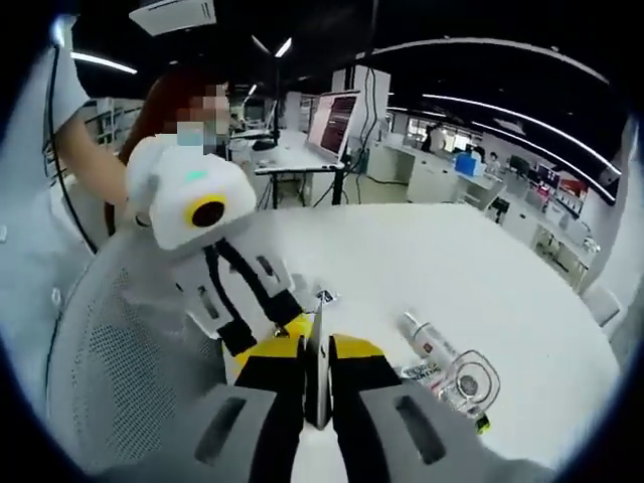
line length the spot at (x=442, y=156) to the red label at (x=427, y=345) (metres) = 4.10
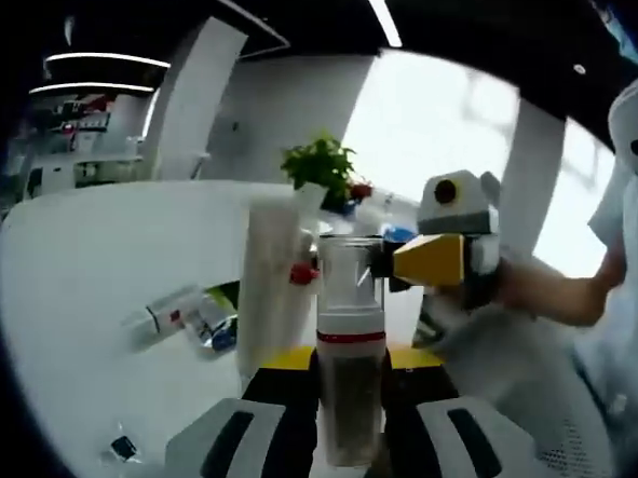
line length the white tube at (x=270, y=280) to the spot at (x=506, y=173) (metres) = 2.41
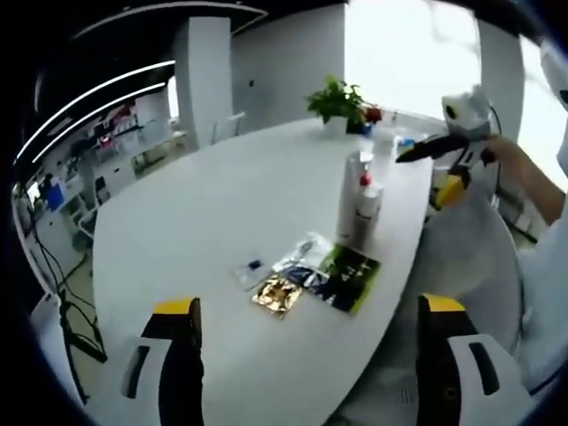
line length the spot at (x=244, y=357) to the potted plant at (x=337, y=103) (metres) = 1.12
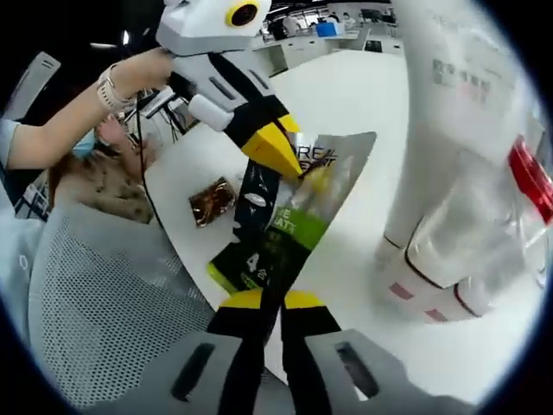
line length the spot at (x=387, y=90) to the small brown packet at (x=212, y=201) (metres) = 0.42
